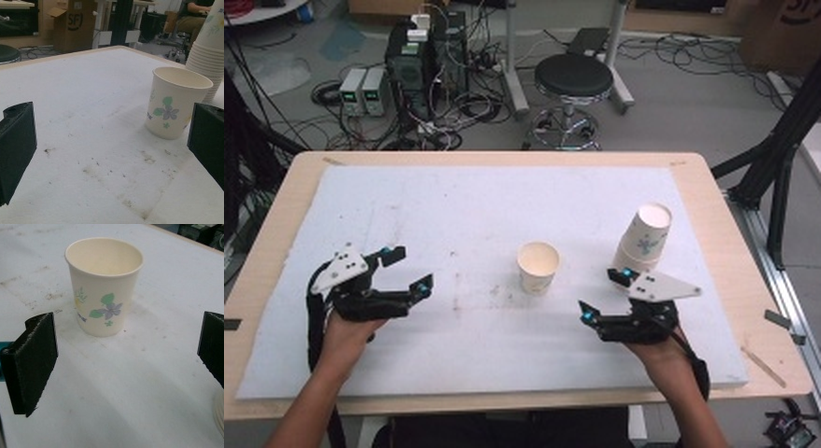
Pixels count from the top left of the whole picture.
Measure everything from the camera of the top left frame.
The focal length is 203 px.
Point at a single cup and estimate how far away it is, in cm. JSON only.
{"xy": [176, 102], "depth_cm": 24.4}
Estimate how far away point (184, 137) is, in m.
0.283
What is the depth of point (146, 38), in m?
3.529
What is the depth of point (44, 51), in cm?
257.3
